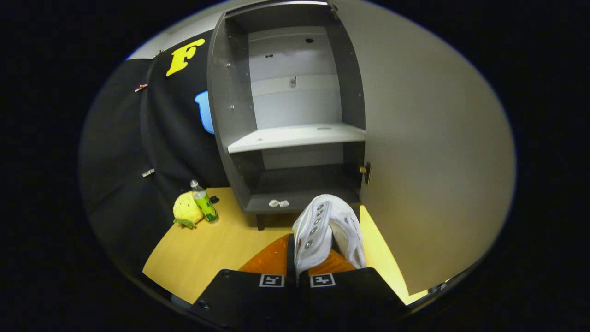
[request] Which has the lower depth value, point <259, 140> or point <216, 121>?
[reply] point <216, 121>
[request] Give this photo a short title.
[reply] Gripper holding a shoe by a cabinet
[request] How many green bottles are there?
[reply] There is one green bottle.
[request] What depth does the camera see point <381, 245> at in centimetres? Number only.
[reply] 34
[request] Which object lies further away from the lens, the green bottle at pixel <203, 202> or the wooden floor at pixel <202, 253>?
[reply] green bottle
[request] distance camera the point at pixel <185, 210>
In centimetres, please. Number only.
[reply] 45
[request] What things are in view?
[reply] An open cabinet, a white shoe held in a gripper, a green bottle, a yellow object and a dark curtain-like backdrop.
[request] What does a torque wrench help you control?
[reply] How tightly a bolt is turned
